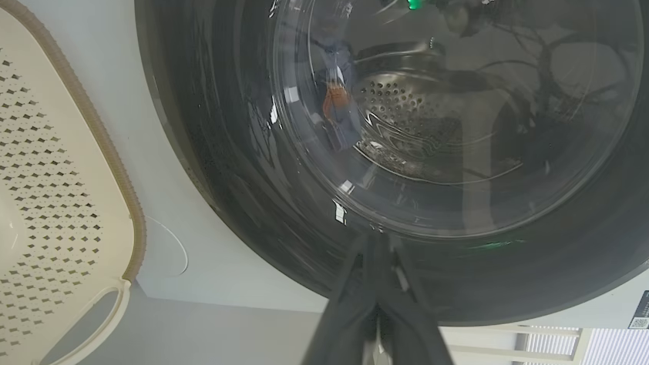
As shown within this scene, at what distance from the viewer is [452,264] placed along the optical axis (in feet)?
1.155

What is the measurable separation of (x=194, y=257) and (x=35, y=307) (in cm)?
15.9

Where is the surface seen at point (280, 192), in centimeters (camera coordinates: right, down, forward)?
(-3.9, 0.9, 36.3)

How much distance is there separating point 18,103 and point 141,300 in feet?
1.083

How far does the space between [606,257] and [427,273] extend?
0.522ft

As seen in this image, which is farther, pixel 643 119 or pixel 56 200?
pixel 56 200

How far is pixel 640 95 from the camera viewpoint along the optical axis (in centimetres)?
24.5

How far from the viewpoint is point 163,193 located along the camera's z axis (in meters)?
0.457

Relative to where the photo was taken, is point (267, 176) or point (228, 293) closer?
point (267, 176)

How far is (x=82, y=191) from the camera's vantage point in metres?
0.425

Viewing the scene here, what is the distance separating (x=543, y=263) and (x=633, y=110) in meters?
0.149

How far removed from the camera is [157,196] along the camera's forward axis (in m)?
0.463

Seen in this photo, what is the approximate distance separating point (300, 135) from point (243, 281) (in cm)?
23.6

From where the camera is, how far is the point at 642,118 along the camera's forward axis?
0.247 m

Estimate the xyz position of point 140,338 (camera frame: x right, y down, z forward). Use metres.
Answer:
(-0.265, 0.229, 0.600)

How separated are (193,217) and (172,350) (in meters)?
0.322

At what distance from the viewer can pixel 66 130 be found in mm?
391

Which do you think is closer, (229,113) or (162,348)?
(229,113)

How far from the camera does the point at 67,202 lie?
434 millimetres

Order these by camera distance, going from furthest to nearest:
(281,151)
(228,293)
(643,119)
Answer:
(228,293) > (281,151) > (643,119)

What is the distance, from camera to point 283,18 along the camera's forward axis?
307 mm

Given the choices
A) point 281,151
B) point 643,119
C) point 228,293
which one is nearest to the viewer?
point 643,119

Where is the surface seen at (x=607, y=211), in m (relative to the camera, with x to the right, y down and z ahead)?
(0.233, 0.025, 0.278)
